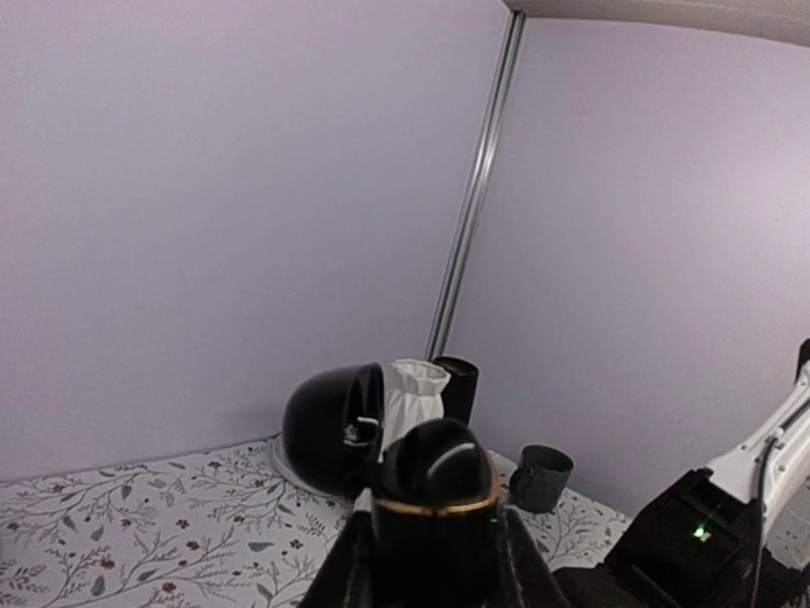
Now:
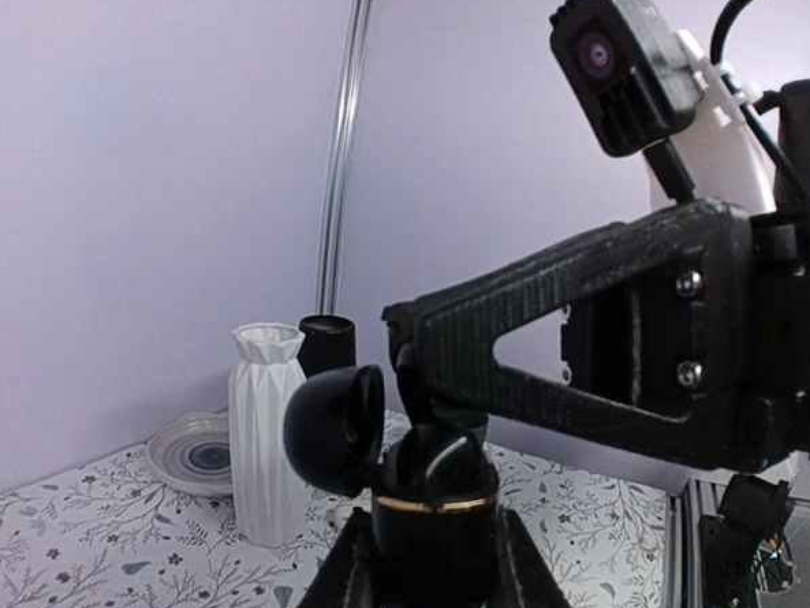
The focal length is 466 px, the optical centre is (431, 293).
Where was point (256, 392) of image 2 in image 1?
[406, 417]
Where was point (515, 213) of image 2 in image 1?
[621, 290]
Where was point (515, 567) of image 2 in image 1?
on the gripper
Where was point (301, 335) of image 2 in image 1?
[447, 375]
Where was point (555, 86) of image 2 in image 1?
[670, 181]
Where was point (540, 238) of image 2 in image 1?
[639, 315]
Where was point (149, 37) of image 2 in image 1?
[328, 89]
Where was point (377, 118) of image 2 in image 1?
[509, 184]
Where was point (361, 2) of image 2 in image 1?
[503, 72]
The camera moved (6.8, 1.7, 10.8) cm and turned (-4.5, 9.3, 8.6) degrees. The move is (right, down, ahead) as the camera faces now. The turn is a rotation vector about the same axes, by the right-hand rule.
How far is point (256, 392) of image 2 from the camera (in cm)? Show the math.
Same point in image 1: (406, 417)
Lens distortion: too large to triangulate
Depth ≈ 40.1 cm
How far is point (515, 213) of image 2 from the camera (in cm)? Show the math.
Same point in image 1: (621, 290)
Lens distortion: too large to triangulate
Depth ≈ 74.0 cm
